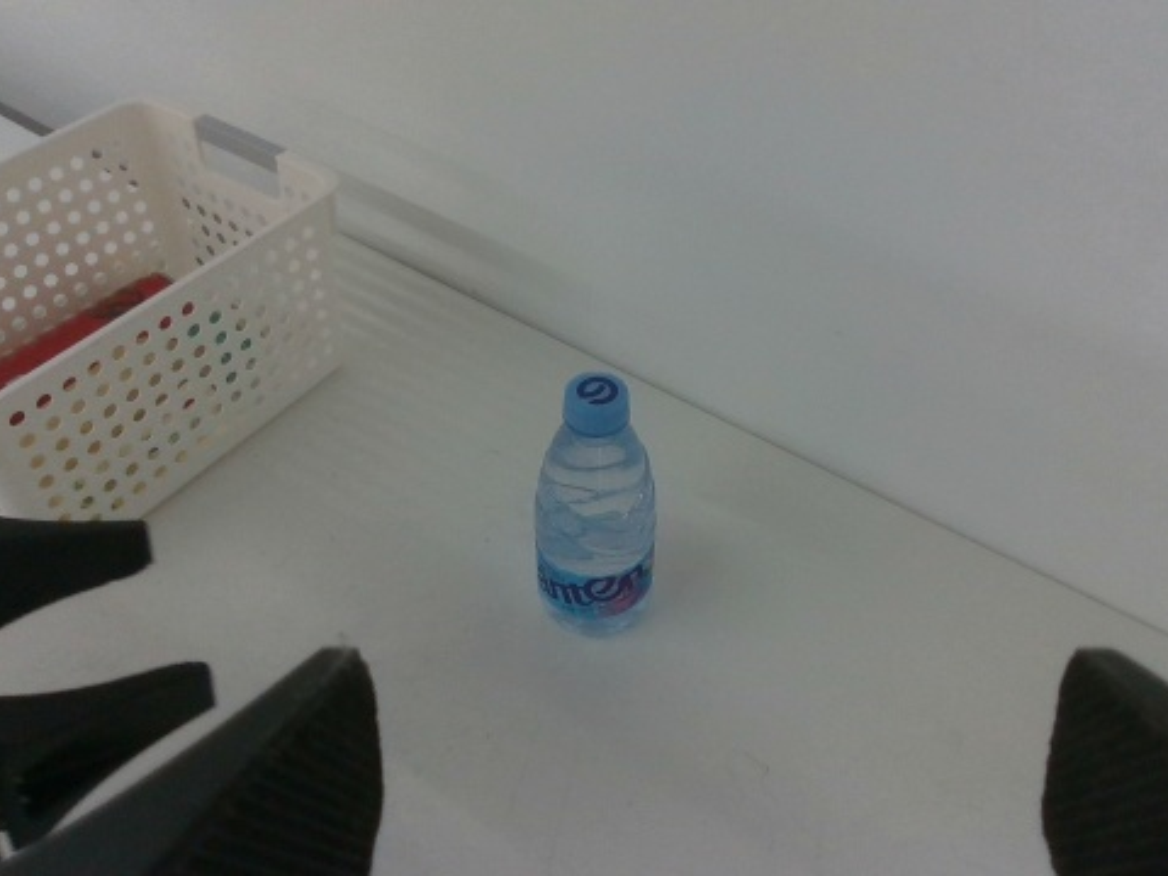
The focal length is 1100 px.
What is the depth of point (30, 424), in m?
0.545
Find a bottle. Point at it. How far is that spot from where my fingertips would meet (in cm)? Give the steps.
Where the fingertips would meet: at (707, 740), depth ≈ 11.9 cm
Bottle: at (597, 485), depth ≈ 53.9 cm
Ahead = object depth - fingertip depth = 53.9 - 11.9 = 42.0 cm
Right of the fingertips ≈ -2.8 cm
Down from the fingertips ≈ -1.1 cm
Total distance = sqrt(ahead^2 + right^2 + down^2) = sqrt(42.0^2 + (-2.8)^2 + (-1.1)^2) = 42.1 cm
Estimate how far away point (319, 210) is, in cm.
66.1
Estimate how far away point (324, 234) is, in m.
0.679
